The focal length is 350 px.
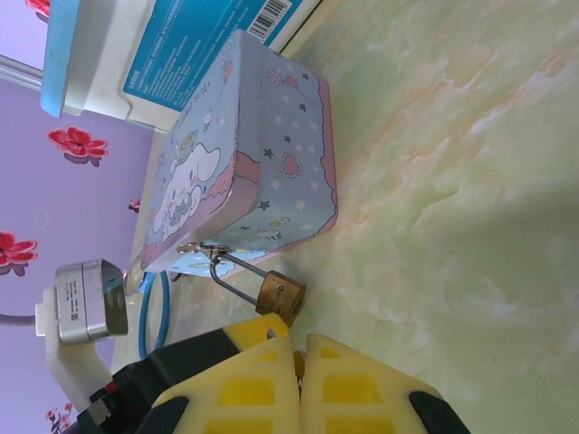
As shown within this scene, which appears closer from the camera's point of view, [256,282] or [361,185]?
[361,185]

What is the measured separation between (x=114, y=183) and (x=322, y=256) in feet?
2.443

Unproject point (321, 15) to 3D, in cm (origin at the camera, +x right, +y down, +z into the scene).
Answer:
(2.5, -17.0, 29.5)

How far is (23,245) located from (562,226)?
841mm

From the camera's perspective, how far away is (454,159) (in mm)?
163

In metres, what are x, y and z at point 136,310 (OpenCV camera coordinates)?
(-0.259, 0.155, 0.583)

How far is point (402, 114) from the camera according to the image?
7.73 inches

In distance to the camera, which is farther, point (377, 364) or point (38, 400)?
point (38, 400)

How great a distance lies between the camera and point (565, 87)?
5.16 inches

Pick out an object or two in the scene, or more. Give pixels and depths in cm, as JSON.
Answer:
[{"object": "cartoon tin", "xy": [245, 154], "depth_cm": 19.0}]

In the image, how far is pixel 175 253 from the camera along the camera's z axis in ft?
0.839

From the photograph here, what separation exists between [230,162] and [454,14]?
14.1 centimetres

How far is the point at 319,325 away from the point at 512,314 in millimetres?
110

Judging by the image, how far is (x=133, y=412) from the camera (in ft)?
0.552

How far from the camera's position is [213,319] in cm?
33.6

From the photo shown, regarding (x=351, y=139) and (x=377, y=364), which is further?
(x=351, y=139)

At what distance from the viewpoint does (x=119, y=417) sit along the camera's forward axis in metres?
0.160

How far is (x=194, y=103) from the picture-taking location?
0.272 meters
